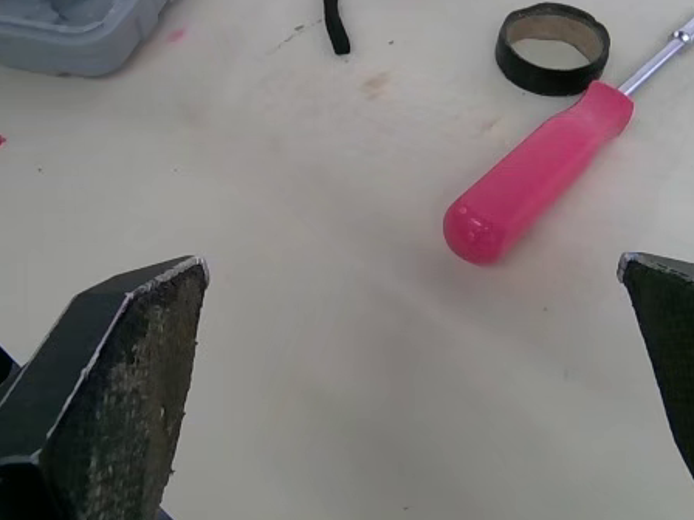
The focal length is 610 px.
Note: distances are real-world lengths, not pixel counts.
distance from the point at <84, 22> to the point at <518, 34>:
0.174 m
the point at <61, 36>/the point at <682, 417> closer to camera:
the point at <682, 417>
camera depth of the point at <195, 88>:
0.227 m
